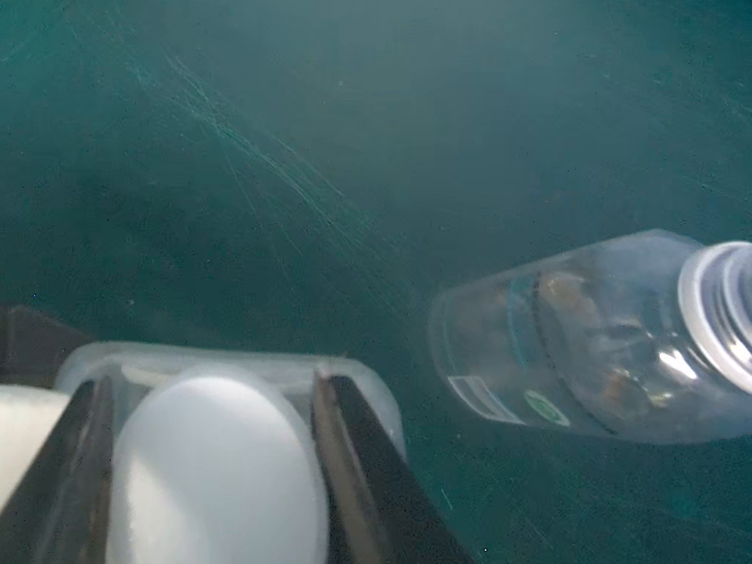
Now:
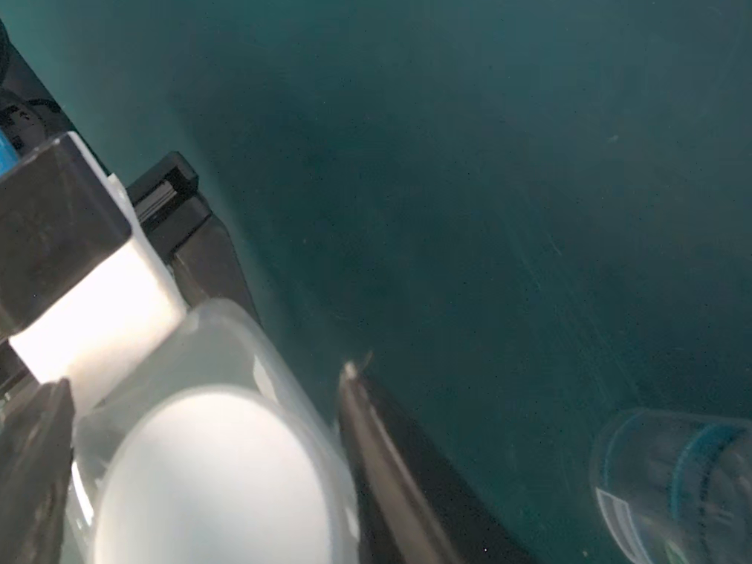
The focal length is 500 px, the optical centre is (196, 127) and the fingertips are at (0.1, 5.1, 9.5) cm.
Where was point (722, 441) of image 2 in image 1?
[531, 289]
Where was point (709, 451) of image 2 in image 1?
[528, 303]
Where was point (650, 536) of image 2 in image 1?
[508, 394]
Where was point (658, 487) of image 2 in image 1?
[502, 351]
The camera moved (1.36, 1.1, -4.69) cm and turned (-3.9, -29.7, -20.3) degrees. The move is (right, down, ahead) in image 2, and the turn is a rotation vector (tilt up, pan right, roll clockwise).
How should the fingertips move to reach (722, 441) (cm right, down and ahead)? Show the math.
Same point in image 1: (531, 289)
Lens distortion: small
Without the rotation = (531, 289) rotated by (3.9, 29.7, 20.3) degrees = (976, 595)
Parallax in x = 976 - 722 = 254 px
Pixels from centre = 976 - 196 = 780 px
Depth = (focal length × move right - pixels from centre × move ahead) / parallax = (500 × 1.36 - 780 × (-4.69)) / 254 = (680 - (-3658.2)) / 254 = 4338.2 / 254 = 17.1 cm
Right of the camera ≈ 18.0 cm
Down from the camera ≈ 10.1 cm
Offset = (right, down, depth) - fingertips = (18.0, 10.1, 17.1) - (0.1, 5.1, 9.5) = (17.9, 5.0, 7.6) cm
Would closing now pinch that exact spot? no
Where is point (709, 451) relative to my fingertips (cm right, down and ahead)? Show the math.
Same point in image 1: (528, 303)
Lens distortion: small
Without the rotation = (528, 303) rotated by (3.9, 29.7, 20.3) degrees = (956, 610)
Parallax in x = 956 - 709 = 247 px
Pixels from centre = 956 - 196 = 760 px
Depth = (focal length × move right - pixels from centre × move ahead) / parallax = (500 × 1.36 - 760 × (-4.69)) / 247 = (680 - (-3564.4)) / 247 = 4244.4 / 247 = 17.2 cm
Right of the camera ≈ 17.6 cm
Down from the camera ≈ 10.4 cm
Offset = (right, down, depth) - fingertips = (17.6, 10.4, 17.2) - (0.1, 5.1, 9.5) = (17.5, 5.3, 7.7) cm
Would closing now pinch that exact spot? no
